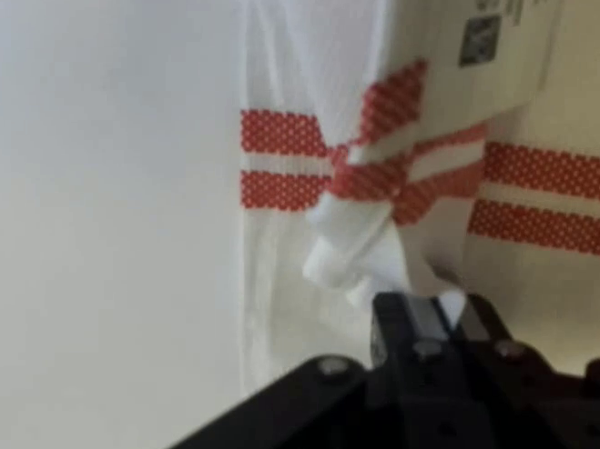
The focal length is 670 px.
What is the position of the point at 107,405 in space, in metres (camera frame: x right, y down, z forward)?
(-0.067, 0.064, 0.233)

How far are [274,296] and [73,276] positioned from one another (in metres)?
0.067

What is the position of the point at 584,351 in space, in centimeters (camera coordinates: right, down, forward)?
(7.2, 3.2, 16.8)

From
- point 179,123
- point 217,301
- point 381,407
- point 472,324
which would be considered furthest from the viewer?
point 217,301

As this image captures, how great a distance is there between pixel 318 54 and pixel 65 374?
0.499 feet

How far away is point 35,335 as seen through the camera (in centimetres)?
22.0

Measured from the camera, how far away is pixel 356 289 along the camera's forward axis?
6.50 inches

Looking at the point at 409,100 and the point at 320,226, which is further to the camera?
the point at 320,226

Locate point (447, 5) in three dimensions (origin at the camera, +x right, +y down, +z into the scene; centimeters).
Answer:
(2.5, -3.8, 11.6)

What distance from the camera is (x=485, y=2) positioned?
0.119 m

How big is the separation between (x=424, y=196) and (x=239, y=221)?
5.5 centimetres

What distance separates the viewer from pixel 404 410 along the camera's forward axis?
0.103 m

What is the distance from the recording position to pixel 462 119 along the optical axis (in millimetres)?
131

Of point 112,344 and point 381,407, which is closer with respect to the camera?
point 381,407

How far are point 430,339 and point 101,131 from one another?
9.9 cm

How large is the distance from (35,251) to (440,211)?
123mm

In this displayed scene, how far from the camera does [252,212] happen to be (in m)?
0.169

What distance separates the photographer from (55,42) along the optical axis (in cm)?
16.1

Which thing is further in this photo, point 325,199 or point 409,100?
point 325,199

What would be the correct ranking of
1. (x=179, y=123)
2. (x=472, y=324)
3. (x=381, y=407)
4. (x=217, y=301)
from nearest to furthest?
(x=381, y=407) < (x=472, y=324) < (x=179, y=123) < (x=217, y=301)

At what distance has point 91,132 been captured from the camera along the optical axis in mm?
173

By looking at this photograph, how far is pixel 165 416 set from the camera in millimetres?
229

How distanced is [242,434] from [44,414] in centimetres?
17.0
